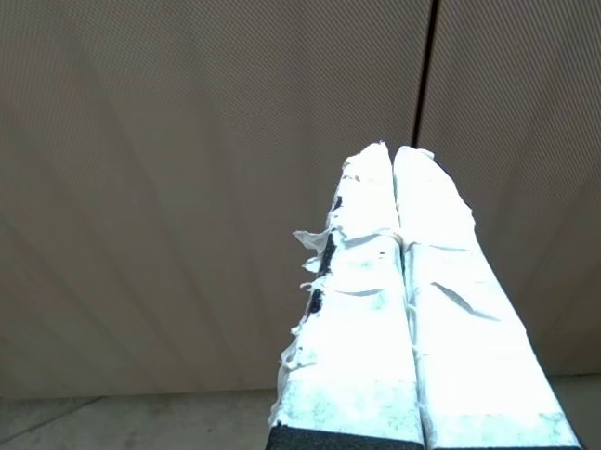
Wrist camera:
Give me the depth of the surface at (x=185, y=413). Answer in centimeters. Around 71 centimeters
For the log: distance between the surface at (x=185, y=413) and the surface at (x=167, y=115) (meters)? Around 0.51 meters
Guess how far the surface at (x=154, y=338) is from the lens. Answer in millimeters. Around 525 millimeters
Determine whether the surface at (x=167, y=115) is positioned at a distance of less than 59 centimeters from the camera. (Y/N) Y
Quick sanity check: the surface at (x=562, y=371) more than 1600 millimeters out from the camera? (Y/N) N
